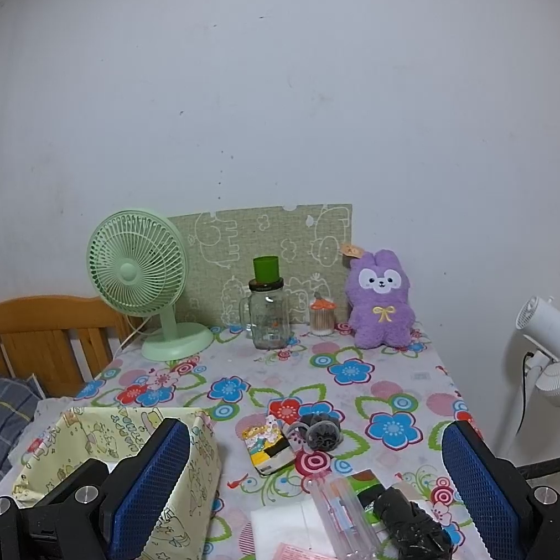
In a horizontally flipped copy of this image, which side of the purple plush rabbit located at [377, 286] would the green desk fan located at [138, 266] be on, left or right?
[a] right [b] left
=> [a] right
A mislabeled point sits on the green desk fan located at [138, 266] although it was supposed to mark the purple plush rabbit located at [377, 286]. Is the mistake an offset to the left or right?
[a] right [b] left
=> [b] left
